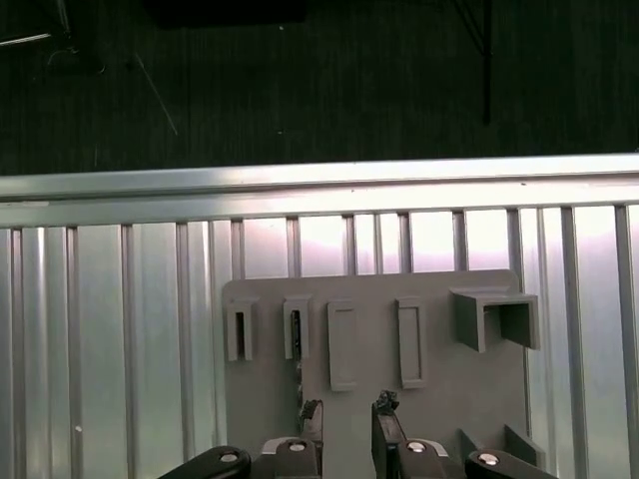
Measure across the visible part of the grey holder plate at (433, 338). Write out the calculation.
True size ≈ 20.7 cm
Opposite edges: (227, 382), (523, 370)
Size in the image = sqrt((523 - 227)^2 + (382 - 370)^2) = 296 px
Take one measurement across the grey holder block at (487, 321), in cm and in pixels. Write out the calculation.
True size ≈ 4.9 cm
Opposite edges: (455, 321), (537, 321)
Size in the image = 537 - 455 = 82 px
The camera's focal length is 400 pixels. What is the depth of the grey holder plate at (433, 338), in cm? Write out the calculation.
Distance = focal length * true size / size in the image = 400 * 20.7 / 296 = 28.0 cm
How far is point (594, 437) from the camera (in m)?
0.280
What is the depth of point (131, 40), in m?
1.099
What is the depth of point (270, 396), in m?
0.272
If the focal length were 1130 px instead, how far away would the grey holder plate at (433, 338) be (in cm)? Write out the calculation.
Distance = focal length * true size / size in the image = 1130 * 20.7 / 296 = 79.0 cm
